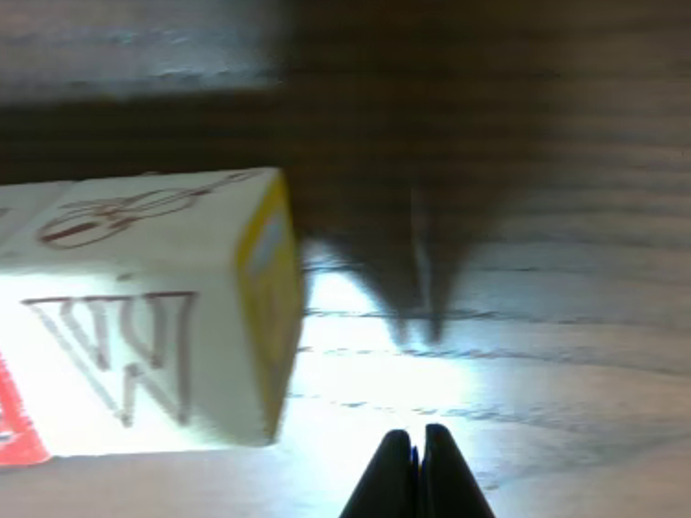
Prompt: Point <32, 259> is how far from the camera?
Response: 75 millimeters.

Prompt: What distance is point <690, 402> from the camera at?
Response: 109 millimeters.

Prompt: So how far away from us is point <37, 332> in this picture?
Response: 75 millimeters.

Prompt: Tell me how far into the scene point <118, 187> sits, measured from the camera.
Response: 93 millimeters.

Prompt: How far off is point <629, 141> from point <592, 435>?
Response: 61 millimeters.

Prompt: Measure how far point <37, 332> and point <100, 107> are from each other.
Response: 35 millimeters.

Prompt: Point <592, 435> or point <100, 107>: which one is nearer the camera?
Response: Point <100, 107>.

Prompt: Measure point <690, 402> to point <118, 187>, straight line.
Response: 109 millimeters.

